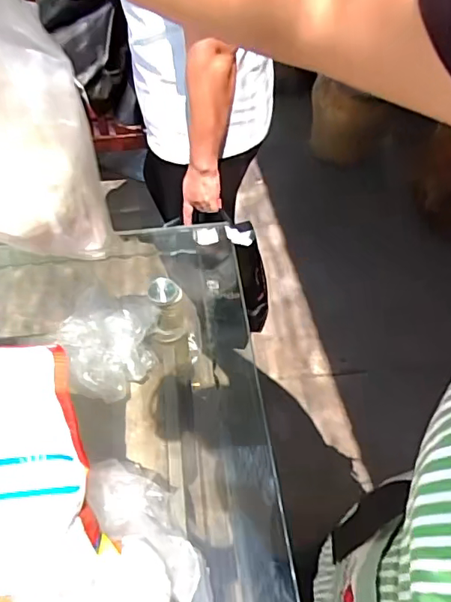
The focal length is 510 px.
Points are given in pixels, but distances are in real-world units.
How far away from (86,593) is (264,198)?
72.87 inches

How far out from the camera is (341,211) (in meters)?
2.024

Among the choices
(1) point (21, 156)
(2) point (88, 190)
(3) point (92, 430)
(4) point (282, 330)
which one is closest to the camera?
(1) point (21, 156)

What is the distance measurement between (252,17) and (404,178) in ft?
5.700

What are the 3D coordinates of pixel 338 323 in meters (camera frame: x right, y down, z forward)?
(0.363, 0.075, 1.723)

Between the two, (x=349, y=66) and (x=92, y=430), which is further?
(x=92, y=430)

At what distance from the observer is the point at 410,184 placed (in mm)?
1940

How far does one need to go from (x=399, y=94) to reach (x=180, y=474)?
574 mm

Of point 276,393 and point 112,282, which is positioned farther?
point 112,282

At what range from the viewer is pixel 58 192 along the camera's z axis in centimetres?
46.4

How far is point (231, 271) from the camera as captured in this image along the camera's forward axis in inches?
48.22

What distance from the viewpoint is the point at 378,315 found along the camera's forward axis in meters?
1.734

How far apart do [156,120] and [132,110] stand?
159 millimetres

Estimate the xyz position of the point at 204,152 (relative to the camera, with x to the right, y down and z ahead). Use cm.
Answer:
(-4.3, -29.0, 101.5)

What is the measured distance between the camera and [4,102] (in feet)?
1.378

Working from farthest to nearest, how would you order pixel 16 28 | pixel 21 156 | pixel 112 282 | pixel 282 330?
pixel 112 282 > pixel 282 330 > pixel 21 156 > pixel 16 28

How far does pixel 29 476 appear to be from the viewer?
0.441 metres

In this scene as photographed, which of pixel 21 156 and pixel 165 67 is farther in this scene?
pixel 165 67

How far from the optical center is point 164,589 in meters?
0.591

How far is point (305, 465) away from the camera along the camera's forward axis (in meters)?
1.415

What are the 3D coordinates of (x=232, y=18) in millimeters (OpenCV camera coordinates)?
(4, -183, 340)

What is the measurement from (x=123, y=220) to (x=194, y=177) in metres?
1.104

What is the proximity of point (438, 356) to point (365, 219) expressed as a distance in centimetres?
65.9
